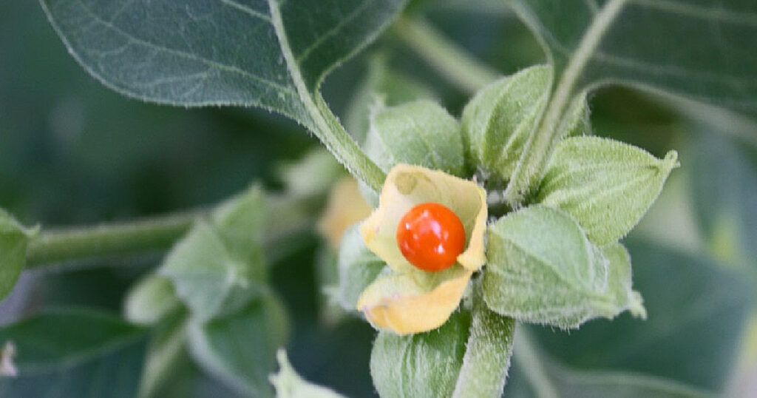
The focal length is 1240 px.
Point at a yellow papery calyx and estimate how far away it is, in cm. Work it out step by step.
Pixel: (406, 280)
Edges: (401, 333), (439, 172)
Size in pixels = √((439 - 401)² + (333 - 172)²) = 165 px
Actual size ≈ 1.7 cm
Distance = focal length · actual size / size in pixels = 1240 · 1.7 / 165 = 12.8 cm
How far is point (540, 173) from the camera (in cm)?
13.1
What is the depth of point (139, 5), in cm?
14.4
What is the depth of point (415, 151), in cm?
13.4
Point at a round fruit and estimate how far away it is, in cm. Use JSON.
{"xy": [431, 237], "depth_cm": 12.2}
